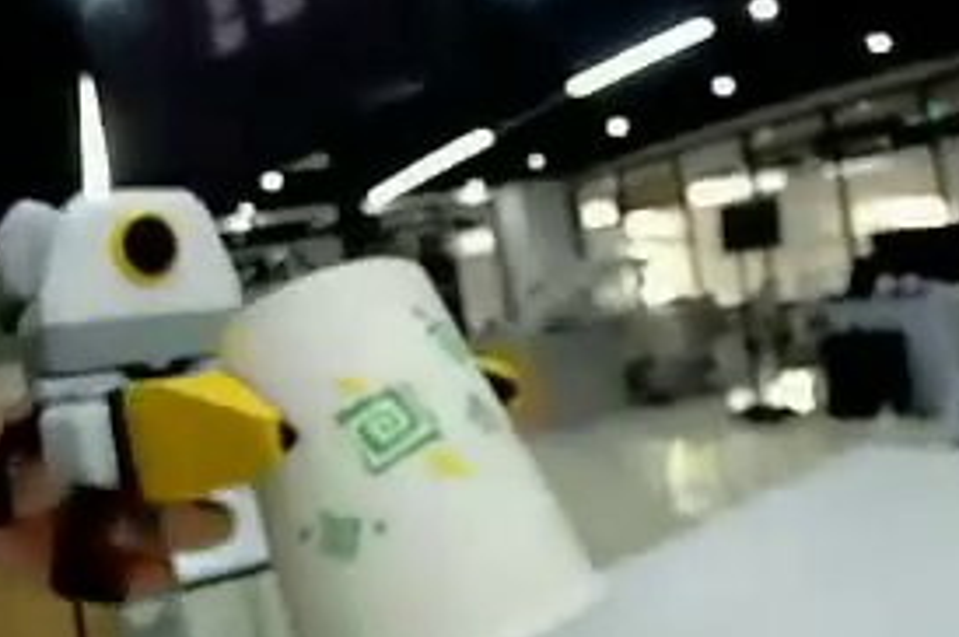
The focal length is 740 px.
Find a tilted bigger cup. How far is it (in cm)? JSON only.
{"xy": [397, 477], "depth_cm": 13.6}
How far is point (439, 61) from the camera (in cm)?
60.1
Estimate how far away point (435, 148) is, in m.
5.618
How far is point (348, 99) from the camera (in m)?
0.653
